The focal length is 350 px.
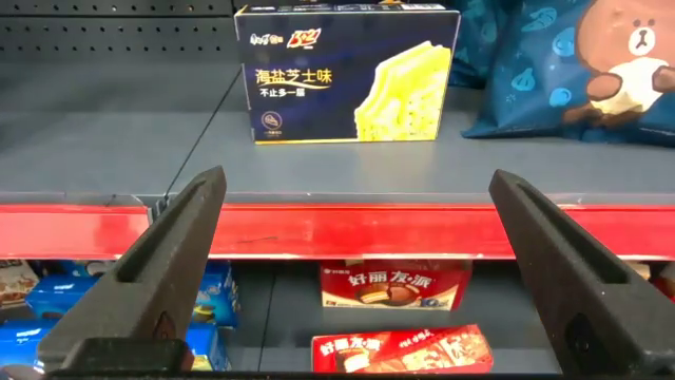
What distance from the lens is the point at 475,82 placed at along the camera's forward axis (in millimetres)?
379

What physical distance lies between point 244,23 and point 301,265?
51.6cm

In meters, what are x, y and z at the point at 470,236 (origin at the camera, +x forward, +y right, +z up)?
(0.252, 0.099, -0.035)

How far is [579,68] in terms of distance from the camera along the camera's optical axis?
256 mm

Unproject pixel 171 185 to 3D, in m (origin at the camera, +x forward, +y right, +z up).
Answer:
(0.261, -0.125, 0.003)

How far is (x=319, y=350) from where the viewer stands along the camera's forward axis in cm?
46.9

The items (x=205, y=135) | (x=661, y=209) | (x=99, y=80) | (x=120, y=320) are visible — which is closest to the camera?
(x=120, y=320)

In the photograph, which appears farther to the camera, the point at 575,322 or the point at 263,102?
the point at 263,102

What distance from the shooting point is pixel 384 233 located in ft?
0.83

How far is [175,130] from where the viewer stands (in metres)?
0.32

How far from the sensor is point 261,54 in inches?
10.07

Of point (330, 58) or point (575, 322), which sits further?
point (330, 58)

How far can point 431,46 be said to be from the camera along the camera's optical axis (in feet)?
0.83

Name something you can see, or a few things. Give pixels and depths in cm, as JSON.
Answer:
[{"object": "red price rail", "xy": [338, 230], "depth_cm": 25.3}]

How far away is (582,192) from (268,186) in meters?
0.23

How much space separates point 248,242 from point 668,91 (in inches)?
12.95

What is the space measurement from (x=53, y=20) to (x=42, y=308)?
42.5 cm

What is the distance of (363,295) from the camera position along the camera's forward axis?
2.044 feet
